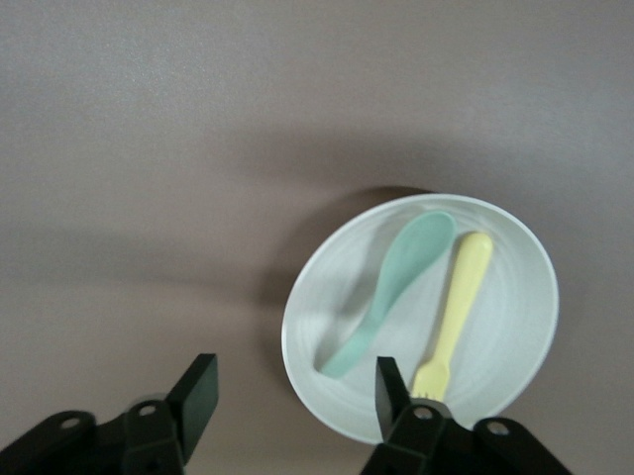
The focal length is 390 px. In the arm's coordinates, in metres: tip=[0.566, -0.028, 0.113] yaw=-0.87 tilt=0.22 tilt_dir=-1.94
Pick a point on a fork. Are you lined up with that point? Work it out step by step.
Fork: pixel (458, 301)
Spot straight below the gripper: (288, 297)
Offset right in the picture ≈ 0.124 m
Offset up in the picture ≈ -0.018 m
Picture right, in the arm's axes = (cos(yaw), sin(yaw)) = (cos(-0.87), sin(-0.87)) = (0.645, -0.764)
Picture up, in the arm's axes = (-sin(yaw), cos(yaw)) = (0.764, 0.645)
Move = offset right × picture right + offset up × picture up = 0.124 × (0.645, -0.764) + (-0.018) × (0.764, 0.645) = (0.066, -0.106) m
New position = tip + move = (0.566, -0.028) + (0.066, -0.106) = (0.632, -0.134) m
Distance to move = √(0.066² + (-0.106)²) = 0.125 m
Lined up (within 0.02 m)? 0.125 ≥ 0.02, so no
